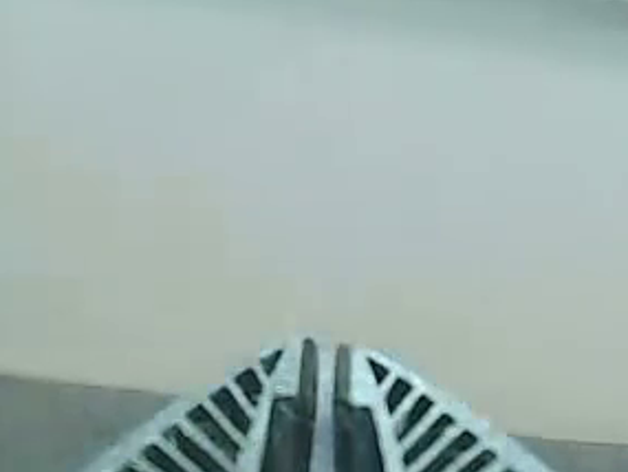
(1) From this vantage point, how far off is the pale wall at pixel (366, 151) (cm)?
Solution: 46
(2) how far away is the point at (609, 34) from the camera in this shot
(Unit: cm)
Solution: 43
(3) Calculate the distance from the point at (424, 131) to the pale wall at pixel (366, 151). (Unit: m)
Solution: 0.03
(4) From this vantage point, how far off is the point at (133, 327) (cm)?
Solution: 50
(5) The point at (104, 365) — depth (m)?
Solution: 0.51
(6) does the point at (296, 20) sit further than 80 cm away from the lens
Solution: Nope.
